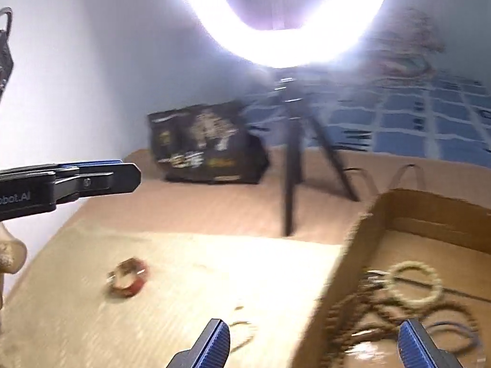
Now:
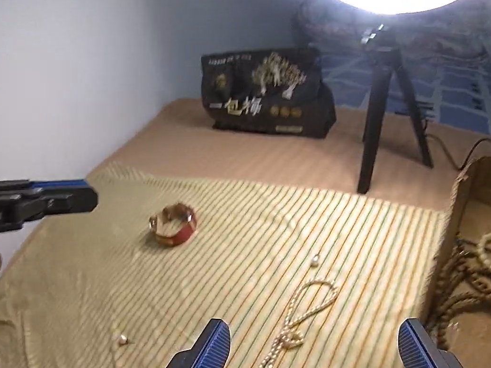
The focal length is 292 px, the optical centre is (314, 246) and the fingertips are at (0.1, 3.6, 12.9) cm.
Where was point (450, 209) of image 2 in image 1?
[346, 248]
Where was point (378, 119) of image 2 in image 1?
[292, 167]
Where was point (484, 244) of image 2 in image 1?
[393, 274]
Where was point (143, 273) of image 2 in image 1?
[107, 320]
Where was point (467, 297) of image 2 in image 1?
[370, 327]
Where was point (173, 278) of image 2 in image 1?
[130, 324]
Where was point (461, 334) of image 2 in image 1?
[362, 361]
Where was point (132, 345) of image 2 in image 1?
out of view
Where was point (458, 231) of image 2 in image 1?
[367, 265]
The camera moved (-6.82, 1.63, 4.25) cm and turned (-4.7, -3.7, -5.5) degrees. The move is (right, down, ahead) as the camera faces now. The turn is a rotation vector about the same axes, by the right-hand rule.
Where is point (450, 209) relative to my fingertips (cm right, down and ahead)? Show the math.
In image 1: (346, 248)
Lens distortion: too large to triangulate
Depth by eye ~ 22.1 cm
Right of the camera ~ 11.2 cm
Down from the camera ~ -3.0 cm
From the fingertips = (right, down, depth) - fingertips = (11.2, -3.0, 22.1) - (0.1, 3.6, 12.9) = (11.1, -6.6, 9.2) cm
Between the fingers? no
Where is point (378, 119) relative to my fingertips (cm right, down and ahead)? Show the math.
In image 1: (292, 167)
Lens distortion: too large to triangulate
Depth by eye ~ 31.2 cm
Right of the camera ~ 7.5 cm
Down from the camera ~ -14.8 cm
From the fingertips = (right, down, depth) - fingertips = (7.5, -14.8, 31.2) - (0.1, 3.6, 12.9) = (7.4, -18.4, 18.3) cm
Between the fingers? no
